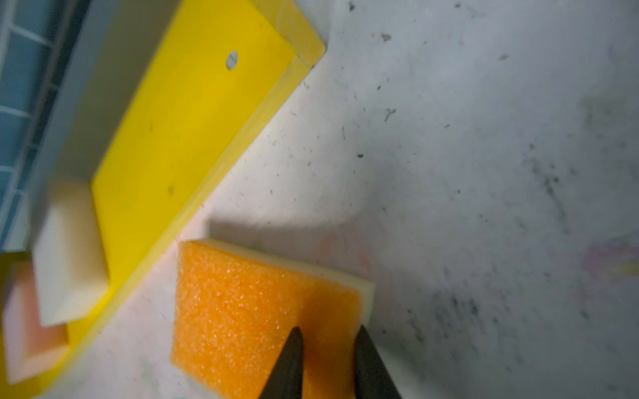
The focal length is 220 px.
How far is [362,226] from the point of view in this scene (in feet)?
0.335

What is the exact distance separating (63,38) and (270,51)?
0.393 m

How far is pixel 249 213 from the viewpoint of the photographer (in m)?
0.135

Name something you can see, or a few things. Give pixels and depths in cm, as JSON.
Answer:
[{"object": "orange sponge", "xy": [242, 311], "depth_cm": 10.3}]

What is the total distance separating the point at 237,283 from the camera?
10.5cm

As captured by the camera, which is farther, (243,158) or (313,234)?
(243,158)

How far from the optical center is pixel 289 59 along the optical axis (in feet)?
0.354

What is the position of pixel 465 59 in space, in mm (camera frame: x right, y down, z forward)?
(53, -53, 85)

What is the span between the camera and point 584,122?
0.230 ft

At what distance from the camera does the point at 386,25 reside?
9.8cm

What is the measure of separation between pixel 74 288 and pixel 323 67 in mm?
242

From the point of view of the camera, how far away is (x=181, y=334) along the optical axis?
12.3 cm

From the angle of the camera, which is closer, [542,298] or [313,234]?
[542,298]

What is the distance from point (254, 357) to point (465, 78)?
0.138 meters

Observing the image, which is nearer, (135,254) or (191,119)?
(191,119)

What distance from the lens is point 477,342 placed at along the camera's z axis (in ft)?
0.266

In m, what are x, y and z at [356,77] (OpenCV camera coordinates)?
(0.015, -0.057, 0.104)

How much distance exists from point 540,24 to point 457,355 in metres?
0.111
